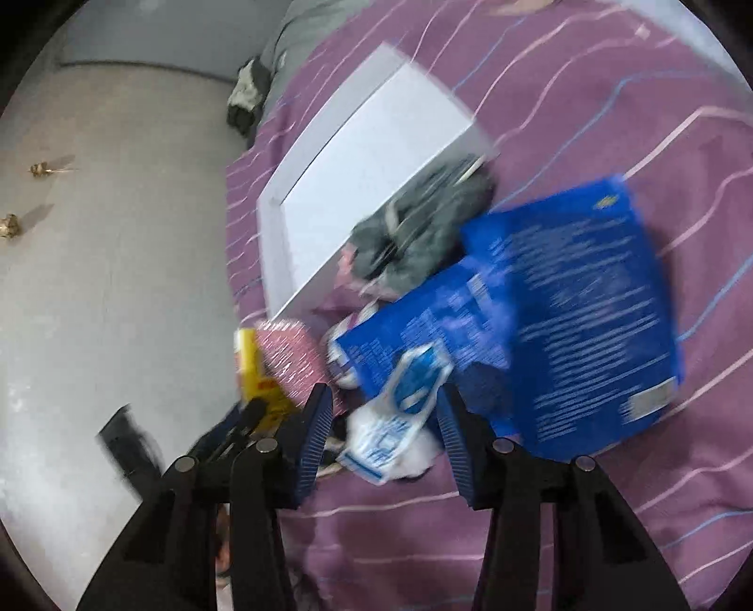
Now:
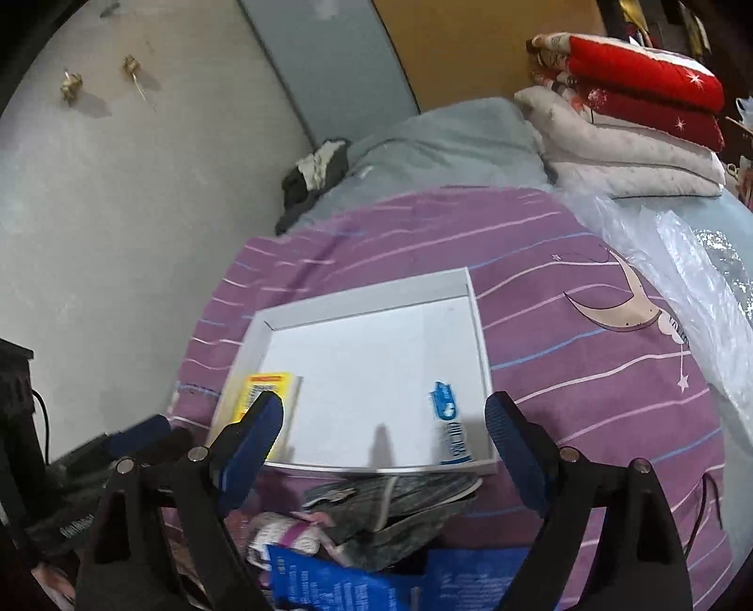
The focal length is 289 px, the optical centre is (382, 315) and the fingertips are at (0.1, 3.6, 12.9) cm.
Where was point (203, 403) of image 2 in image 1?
[255, 293]
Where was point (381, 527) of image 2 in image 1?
[397, 225]
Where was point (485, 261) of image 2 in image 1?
[402, 34]
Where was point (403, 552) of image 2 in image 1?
[434, 241]
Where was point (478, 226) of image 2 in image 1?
[379, 19]
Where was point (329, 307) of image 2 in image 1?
[304, 149]
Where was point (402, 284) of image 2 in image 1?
[343, 89]
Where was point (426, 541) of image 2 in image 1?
[452, 221]
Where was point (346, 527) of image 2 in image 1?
[369, 245]
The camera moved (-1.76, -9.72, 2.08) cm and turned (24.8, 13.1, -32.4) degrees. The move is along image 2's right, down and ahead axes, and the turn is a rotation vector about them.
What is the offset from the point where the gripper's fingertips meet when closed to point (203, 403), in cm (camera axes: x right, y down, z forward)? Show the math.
In image 1: (255, 293)
Lens distortion: too large to triangulate
Estimated depth ≈ 26.4 cm
Right of the camera ≈ -19.8 cm
Down from the camera ≈ 9.8 cm
From the fingertips = (right, down, depth) − fingertips = (-19.8, 9.8, 26.4) − (0.1, 3.6, 12.9) = (-19.9, 6.2, 13.5) cm
Is that point where the fingertips would close? no
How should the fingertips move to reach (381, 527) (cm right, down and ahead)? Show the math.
In image 1: (397, 225)
Lens distortion: too large to triangulate
Estimated depth ≈ 12.4 cm
Right of the camera ≈ 0.0 cm
Down from the camera ≈ 11.3 cm
From the fingertips = (right, down, depth) − fingertips = (0.0, 11.3, 12.4) − (0.1, 3.6, 12.9) = (-0.1, 7.7, -0.5) cm
Is that point where the fingertips would close? no
